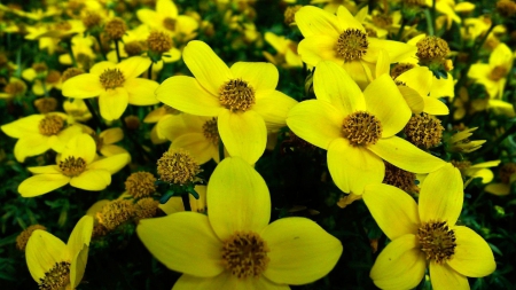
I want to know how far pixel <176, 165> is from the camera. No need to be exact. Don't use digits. Fourteen centimetres
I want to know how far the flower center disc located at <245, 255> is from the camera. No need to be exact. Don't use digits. Twelve centimetres
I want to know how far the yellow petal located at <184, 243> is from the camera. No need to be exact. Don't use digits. Twelve centimetres
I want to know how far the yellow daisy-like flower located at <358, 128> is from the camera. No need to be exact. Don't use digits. Fourteen centimetres
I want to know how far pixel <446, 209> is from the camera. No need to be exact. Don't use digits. Fourteen centimetres
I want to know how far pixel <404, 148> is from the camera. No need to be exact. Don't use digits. Fourteen centimetres
